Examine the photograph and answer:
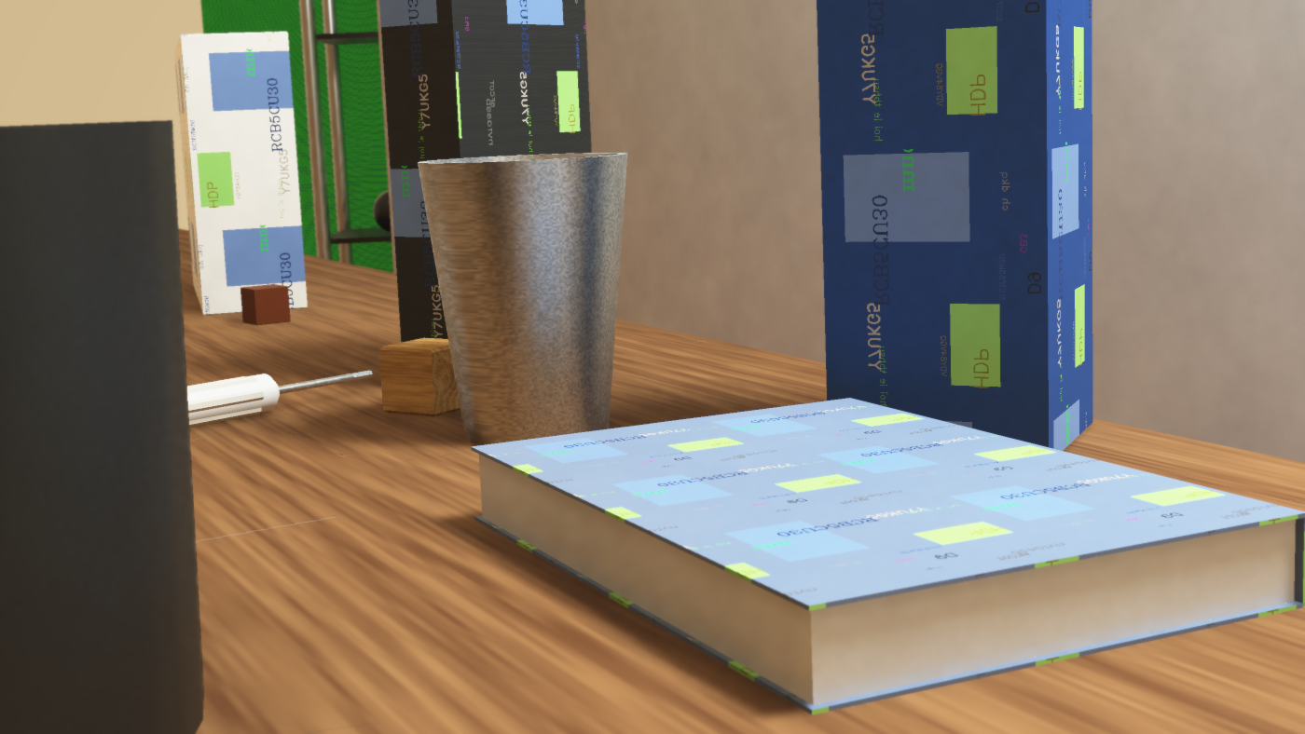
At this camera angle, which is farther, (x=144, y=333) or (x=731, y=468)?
(x=731, y=468)

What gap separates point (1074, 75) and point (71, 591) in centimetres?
37.3

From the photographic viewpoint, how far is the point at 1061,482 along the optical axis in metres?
0.410

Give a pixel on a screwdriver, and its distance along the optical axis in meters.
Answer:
[247, 396], 0.662 meters

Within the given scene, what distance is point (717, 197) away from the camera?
54.74 inches

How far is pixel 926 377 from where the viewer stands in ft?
1.760

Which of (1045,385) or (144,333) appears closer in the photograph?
(144,333)

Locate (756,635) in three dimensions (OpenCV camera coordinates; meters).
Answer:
(0.021, 0.054, 0.342)

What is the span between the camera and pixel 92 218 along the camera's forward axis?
27.8 cm

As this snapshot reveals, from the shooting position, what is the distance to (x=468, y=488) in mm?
527

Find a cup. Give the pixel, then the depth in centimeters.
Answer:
[528, 287], 57.3 centimeters

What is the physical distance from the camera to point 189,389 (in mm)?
648

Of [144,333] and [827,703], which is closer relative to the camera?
[144,333]

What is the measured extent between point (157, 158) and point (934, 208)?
0.926 ft

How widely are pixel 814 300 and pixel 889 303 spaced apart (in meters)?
0.741

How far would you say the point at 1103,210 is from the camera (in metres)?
0.990

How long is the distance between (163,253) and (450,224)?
271 mm

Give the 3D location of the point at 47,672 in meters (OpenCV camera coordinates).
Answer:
(-0.096, 0.049, 0.272)

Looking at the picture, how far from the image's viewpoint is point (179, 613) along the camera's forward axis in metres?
0.314
